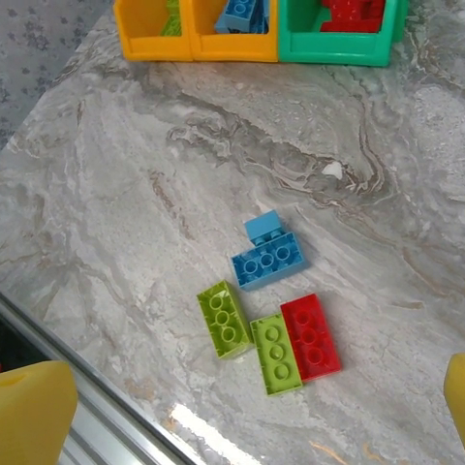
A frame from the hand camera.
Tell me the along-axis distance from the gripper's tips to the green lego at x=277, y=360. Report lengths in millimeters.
172 mm
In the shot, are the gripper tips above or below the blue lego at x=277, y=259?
below
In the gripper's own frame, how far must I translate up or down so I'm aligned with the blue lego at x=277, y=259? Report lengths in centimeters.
down 9.8 cm
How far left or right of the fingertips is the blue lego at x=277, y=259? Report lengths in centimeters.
right 1.9 cm
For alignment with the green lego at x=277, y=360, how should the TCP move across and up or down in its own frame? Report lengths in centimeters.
right 1.8 cm, then down 16.1 cm
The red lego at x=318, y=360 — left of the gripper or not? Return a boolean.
false
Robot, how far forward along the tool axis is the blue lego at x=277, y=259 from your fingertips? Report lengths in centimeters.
23.4 cm
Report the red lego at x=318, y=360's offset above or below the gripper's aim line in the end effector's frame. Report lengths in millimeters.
down 148 mm
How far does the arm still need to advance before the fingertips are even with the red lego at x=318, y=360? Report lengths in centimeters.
15.8 cm
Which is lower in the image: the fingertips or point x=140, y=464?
point x=140, y=464
